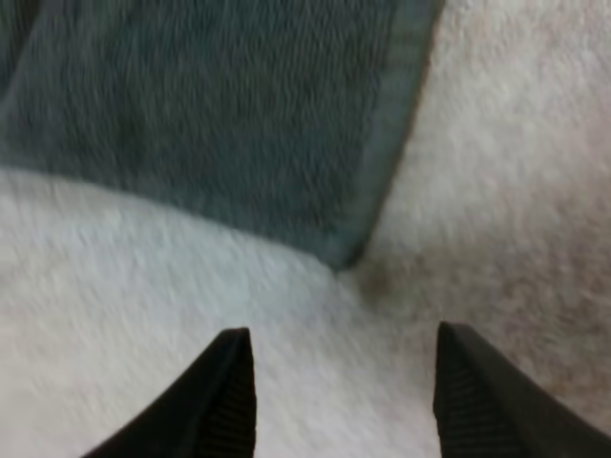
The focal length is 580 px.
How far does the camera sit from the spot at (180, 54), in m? 0.225
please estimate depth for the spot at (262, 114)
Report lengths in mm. 214
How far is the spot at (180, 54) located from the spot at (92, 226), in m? 0.084
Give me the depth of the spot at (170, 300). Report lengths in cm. 24.0
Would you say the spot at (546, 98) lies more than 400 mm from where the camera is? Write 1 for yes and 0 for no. 0
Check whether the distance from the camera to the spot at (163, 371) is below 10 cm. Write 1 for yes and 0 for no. 0
